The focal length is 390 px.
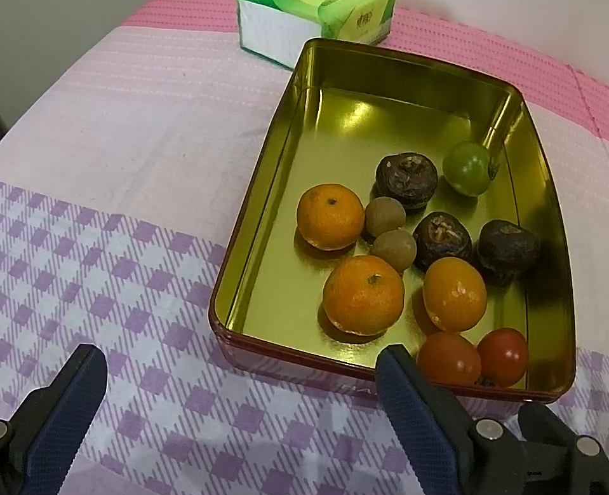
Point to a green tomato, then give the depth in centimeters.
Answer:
[468,167], 23.8 centimeters

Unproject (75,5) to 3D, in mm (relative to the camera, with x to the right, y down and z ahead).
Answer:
(-378, -427, 499)

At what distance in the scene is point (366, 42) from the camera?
0.340 m

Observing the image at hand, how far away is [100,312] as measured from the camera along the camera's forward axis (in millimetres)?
197

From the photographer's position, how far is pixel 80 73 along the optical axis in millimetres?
324

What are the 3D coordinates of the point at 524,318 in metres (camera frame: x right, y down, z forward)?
(0.139, 0.043, 0.214)

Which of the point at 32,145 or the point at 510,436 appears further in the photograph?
the point at 32,145

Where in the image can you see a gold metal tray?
(262, 216)

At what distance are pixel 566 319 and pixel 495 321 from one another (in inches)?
1.97

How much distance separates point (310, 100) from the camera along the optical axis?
0.296 metres

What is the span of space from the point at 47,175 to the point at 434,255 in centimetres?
27.8

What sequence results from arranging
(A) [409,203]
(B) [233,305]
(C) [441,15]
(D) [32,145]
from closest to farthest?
(B) [233,305] < (A) [409,203] < (D) [32,145] < (C) [441,15]

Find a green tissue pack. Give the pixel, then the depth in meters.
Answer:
(315,10), 0.274 meters

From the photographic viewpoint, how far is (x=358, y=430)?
0.179 meters

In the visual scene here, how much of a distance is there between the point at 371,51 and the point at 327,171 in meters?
0.106

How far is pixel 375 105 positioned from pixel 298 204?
13.5 cm

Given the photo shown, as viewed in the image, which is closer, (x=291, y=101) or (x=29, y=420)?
(x=29, y=420)

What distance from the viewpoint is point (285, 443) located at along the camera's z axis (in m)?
0.173

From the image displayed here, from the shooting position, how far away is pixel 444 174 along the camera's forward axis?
9.93 inches

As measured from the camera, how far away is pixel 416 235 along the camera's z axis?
0.224 metres
